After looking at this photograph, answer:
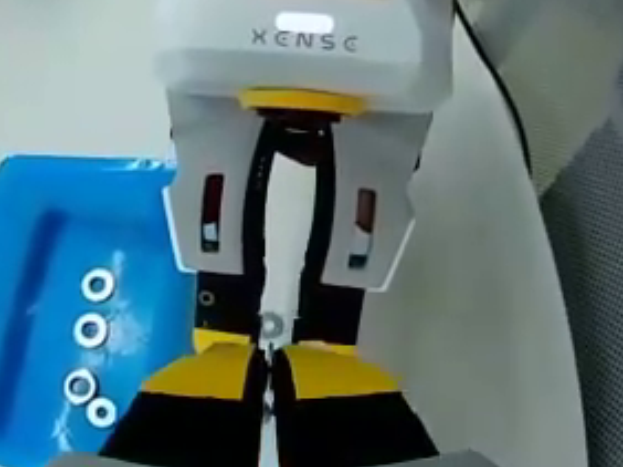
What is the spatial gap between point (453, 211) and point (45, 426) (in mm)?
270

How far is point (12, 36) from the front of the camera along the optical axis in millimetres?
364

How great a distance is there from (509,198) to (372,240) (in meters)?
0.183

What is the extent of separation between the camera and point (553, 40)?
0.335 meters

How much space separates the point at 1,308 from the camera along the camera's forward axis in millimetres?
223

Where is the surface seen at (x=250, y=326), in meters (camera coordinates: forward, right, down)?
(0.162, -0.021, 0.033)

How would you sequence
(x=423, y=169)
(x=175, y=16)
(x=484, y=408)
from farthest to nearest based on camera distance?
(x=423, y=169) > (x=484, y=408) > (x=175, y=16)

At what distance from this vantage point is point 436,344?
247mm

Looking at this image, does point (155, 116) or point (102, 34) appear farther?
point (102, 34)

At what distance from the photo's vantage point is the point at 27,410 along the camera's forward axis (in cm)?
20.6

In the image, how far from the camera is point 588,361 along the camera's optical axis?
10.42 inches

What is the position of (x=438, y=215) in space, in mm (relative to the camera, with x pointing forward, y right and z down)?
(289, 80, -9)

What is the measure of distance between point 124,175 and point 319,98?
0.177 meters

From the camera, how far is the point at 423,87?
8.9cm

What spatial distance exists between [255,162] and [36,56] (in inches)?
13.08

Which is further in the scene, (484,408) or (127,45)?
(127,45)

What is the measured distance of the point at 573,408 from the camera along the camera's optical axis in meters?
0.227

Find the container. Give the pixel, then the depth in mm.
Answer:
(27, 299), 238 mm
